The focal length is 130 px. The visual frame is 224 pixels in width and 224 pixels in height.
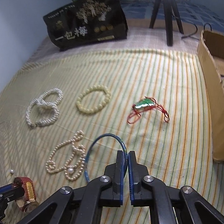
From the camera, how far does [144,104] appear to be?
18.4cm

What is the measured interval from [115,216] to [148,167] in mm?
77

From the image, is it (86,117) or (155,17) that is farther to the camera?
(155,17)

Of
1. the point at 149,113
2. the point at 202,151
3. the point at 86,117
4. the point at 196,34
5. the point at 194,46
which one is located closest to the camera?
the point at 202,151

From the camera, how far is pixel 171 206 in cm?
4.2

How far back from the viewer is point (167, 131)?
15.6cm

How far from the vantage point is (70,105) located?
0.736ft

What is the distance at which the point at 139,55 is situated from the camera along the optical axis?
25.1cm

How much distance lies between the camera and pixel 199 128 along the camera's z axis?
0.474 feet

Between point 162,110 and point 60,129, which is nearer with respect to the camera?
point 162,110

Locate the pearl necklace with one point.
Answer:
(66, 158)

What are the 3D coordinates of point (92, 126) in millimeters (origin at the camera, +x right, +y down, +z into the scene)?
(-30, 21, 189)

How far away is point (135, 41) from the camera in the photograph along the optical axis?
298 mm

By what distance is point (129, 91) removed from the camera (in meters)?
0.207

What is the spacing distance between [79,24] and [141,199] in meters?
0.401

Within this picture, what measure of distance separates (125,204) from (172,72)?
22.6 cm

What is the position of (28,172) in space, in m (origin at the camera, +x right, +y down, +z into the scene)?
(-0.155, 0.105, 0.175)

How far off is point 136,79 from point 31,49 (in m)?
0.535
